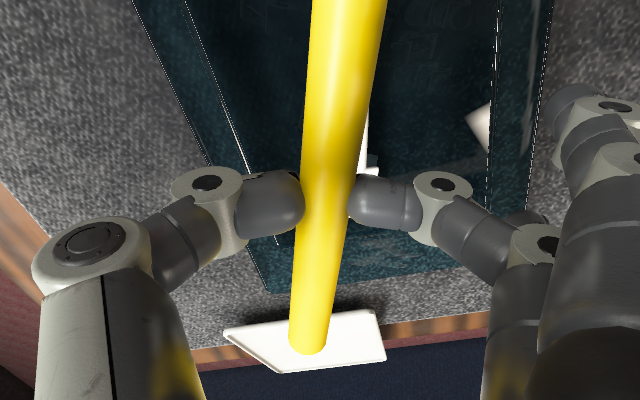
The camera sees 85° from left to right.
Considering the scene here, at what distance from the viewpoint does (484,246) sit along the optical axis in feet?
0.36

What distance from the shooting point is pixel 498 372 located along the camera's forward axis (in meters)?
0.08

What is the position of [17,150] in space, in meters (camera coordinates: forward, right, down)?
(0.307, -0.264, -0.043)

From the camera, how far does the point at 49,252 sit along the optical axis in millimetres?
95

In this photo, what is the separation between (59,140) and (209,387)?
5.918 ft

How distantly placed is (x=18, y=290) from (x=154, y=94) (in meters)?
1.74

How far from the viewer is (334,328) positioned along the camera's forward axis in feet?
1.41

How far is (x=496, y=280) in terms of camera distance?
0.10 meters

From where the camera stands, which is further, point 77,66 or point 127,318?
point 77,66

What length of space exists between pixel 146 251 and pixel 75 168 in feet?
0.92

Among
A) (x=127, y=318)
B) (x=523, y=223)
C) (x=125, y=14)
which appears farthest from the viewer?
(x=125, y=14)

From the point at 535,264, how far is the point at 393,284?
0.32 meters

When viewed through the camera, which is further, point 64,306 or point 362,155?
point 362,155

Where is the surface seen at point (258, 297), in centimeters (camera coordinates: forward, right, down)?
(41.8, -7.3, 11.5)

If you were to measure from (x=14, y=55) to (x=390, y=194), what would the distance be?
0.30 metres

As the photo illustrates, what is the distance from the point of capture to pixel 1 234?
39.2 centimetres

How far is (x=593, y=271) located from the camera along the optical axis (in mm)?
56

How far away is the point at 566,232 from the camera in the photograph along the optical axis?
2.89 inches

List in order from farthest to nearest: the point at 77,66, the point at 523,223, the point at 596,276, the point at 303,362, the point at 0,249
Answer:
the point at 303,362 → the point at 0,249 → the point at 77,66 → the point at 523,223 → the point at 596,276

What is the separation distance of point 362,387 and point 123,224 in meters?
1.74

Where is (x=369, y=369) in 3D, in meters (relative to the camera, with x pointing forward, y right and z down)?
(1.663, 0.234, 0.800)

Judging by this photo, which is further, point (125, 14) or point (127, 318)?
point (125, 14)

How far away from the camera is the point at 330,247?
14.6cm
